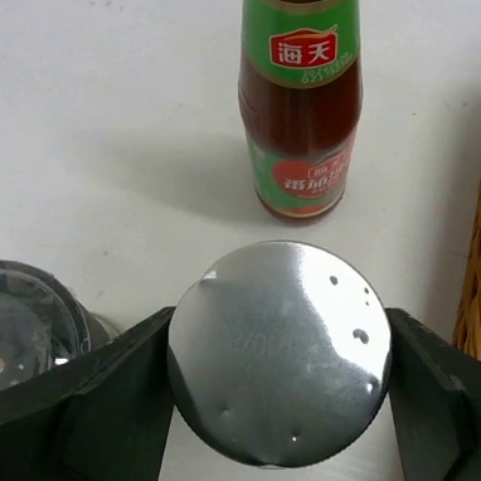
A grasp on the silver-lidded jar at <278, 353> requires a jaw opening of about 2.1 inches.
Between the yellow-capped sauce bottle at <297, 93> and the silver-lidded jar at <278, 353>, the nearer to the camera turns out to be the silver-lidded jar.
